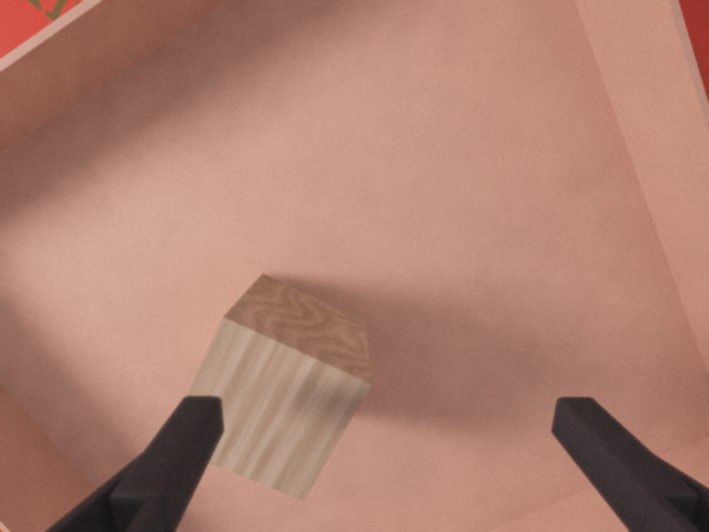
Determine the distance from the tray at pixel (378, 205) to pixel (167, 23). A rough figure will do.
Roughly 83 millimetres.
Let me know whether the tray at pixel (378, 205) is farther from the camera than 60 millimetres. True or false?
True.
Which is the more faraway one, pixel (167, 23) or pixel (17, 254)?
Pixel (17, 254) is deeper.
